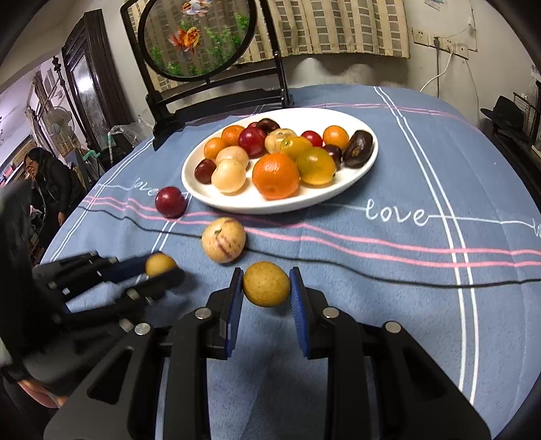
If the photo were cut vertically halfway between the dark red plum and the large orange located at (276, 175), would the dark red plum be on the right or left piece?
left

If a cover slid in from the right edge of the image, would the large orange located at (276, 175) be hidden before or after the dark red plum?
before

